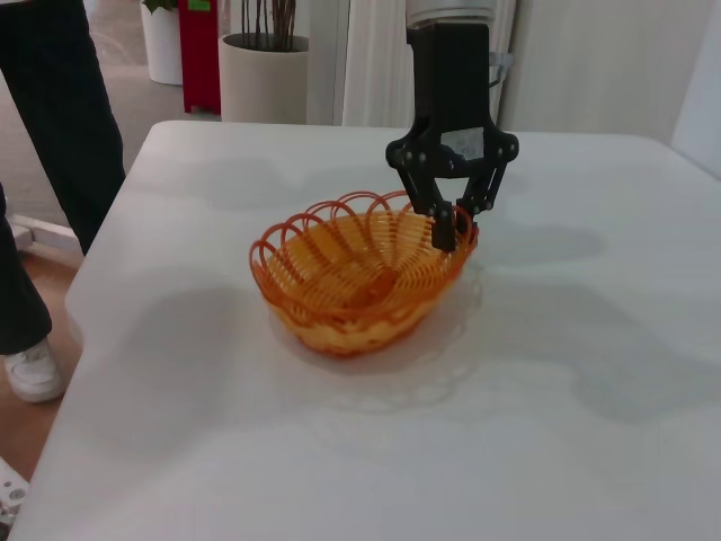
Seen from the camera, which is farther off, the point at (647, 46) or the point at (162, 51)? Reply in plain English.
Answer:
The point at (162, 51) is more distant.
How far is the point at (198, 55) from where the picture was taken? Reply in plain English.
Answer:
The camera is 9.7 ft from the point at (198, 55).
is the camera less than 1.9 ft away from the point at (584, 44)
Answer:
no
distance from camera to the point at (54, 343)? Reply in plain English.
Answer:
About 5.5 ft.
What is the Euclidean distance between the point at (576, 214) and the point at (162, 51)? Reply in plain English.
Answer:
roughly 9.9 ft
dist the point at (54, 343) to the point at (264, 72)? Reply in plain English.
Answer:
Somewhere around 3.7 ft.
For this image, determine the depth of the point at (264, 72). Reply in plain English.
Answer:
About 7.5 ft.
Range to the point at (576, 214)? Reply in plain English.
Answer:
The point at (576, 214) sits about 2.0 ft away.
